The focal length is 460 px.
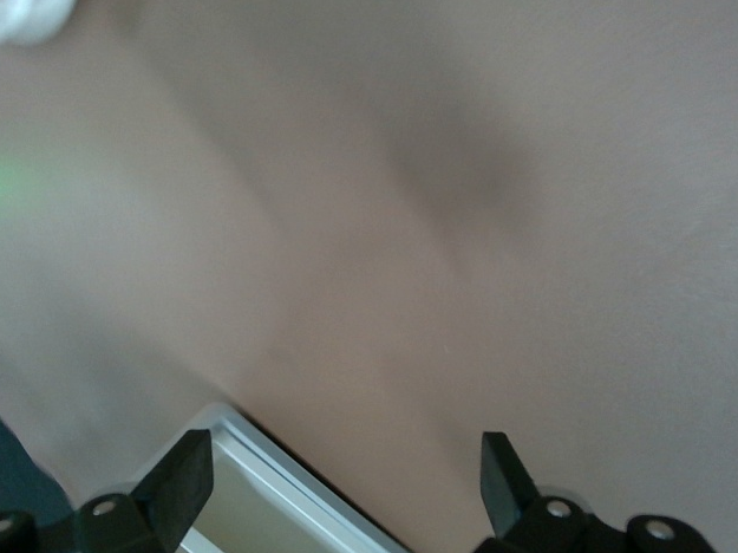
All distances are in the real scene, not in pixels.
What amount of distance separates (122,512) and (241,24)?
0.217m

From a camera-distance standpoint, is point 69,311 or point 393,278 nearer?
point 393,278

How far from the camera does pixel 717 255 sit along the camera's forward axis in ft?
0.601

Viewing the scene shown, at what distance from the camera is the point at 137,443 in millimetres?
461

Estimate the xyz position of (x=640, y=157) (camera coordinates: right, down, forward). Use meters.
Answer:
(0.108, -0.047, 0.180)

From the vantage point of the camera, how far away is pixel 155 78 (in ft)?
0.860

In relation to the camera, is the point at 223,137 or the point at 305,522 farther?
the point at 305,522

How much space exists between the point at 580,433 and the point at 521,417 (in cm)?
3.1

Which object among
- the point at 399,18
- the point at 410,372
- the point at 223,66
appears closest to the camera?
the point at 399,18

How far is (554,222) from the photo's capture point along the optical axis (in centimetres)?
20.5

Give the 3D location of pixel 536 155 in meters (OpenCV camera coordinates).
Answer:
(0.072, -0.052, 0.196)

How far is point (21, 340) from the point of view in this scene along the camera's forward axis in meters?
0.467

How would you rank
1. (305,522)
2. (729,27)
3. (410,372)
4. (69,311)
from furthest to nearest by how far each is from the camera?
1. (69,311)
2. (305,522)
3. (410,372)
4. (729,27)

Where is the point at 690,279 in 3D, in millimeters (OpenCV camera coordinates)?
(137, 1, 191)

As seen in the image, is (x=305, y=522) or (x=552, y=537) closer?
(x=552, y=537)

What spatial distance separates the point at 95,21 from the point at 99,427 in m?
0.395

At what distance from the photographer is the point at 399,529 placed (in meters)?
0.348

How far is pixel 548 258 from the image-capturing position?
0.697 ft

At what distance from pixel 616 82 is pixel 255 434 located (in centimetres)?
32.6

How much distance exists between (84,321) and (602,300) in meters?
0.408

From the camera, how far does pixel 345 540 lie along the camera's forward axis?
0.344 m

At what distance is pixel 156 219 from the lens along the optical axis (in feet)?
1.019

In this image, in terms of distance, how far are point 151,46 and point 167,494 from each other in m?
0.238
